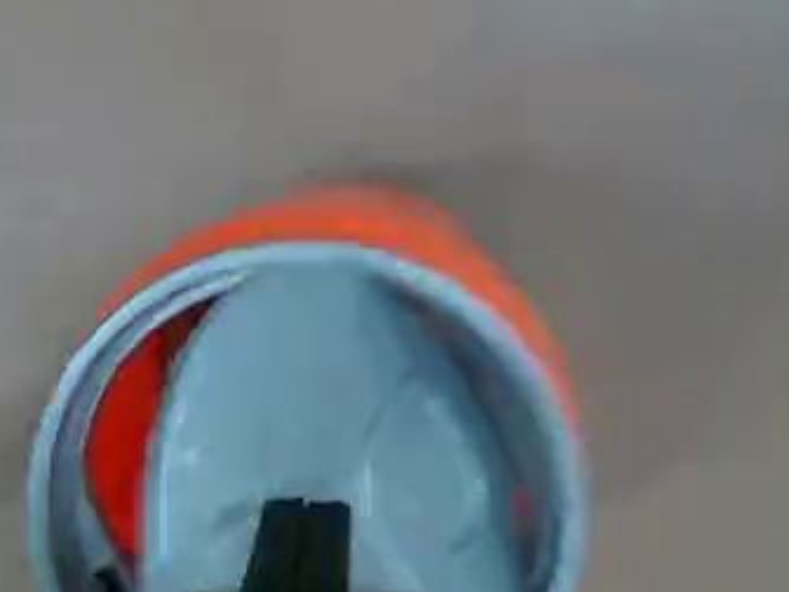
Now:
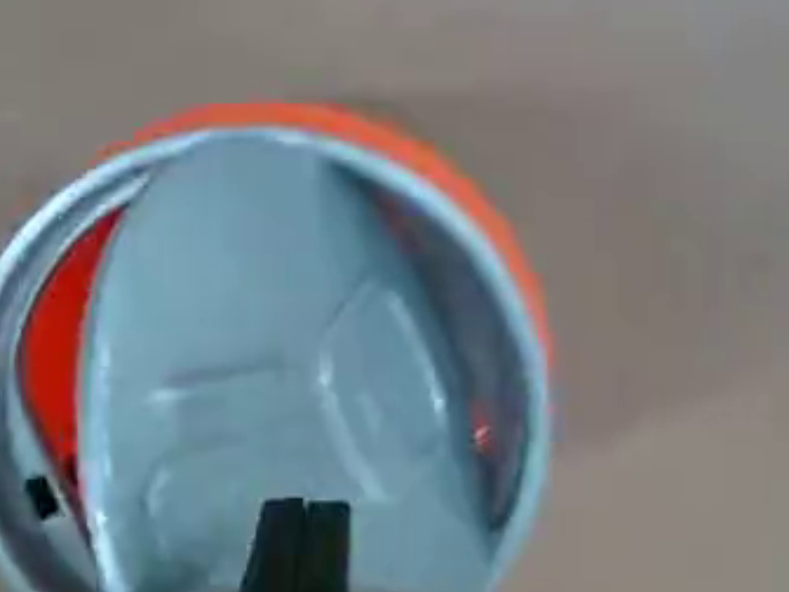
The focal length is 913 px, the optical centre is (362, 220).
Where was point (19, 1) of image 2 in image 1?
[52, 90]
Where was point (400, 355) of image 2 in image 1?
[429, 452]
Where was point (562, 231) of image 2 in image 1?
[575, 290]
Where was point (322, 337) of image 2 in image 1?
[358, 440]
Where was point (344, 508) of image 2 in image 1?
on the gripper
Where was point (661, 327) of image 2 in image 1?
[673, 378]
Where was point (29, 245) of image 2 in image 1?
[87, 361]
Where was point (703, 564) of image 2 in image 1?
out of view
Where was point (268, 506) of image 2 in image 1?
on the gripper
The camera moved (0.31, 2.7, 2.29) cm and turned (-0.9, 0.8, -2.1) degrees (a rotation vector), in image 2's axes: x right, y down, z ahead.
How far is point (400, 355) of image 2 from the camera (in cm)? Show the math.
In image 1: (429, 452)
Lens distortion: small
Corrected for the turn = (429, 452) rotated by (0.9, -0.8, 2.1) degrees = (408, 439)
Shift in y = 439 - 355 = 84 px
Pixels from centre = 439 - 220 = 219 px
Depth = (focal length * move down - pixels from centre * move ahead) / shift = (913 * 2.7 - 219 * 2.29) / 84 = (2465.1 - 501.51) / 84 = 1963.59 / 84 = 23.4 cm
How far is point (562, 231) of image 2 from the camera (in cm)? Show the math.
In image 1: (575, 290)
Lens distortion: small
Corrected for the turn = (575, 290) rotated by (0.9, -0.8, 2.1) degrees = (559, 283)
Shift in y = 283 - 231 = 52 px
Pixels from centre = 283 - 220 = 63 px
Depth = (focal length * move down - pixels from centre * move ahead) / shift = (913 * 2.7 - 63 * 2.29) / 52 = (2465.1 - 144.27) / 52 = 2320.83 / 52 = 44.6 cm
